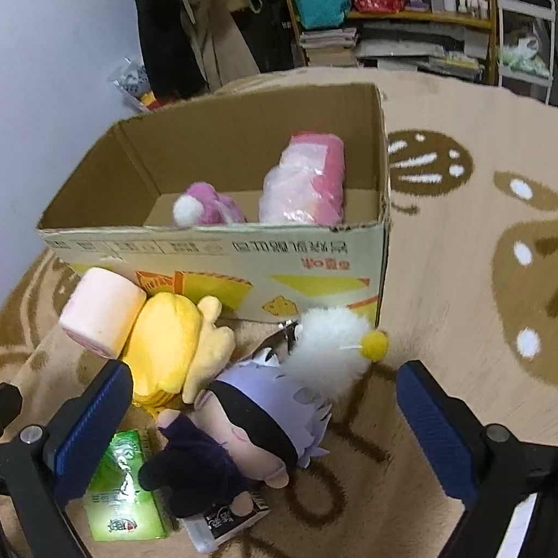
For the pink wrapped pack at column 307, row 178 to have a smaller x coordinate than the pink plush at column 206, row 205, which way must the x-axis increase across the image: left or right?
Left.
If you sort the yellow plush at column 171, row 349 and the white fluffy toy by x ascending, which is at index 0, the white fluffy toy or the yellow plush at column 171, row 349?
The yellow plush.
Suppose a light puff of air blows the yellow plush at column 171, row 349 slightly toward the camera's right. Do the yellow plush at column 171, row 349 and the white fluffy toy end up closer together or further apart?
Closer together.
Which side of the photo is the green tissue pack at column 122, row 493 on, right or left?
Left.
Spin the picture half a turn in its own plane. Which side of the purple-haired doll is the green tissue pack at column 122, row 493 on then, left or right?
Right.
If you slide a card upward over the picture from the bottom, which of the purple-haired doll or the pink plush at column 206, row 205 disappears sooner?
The purple-haired doll.
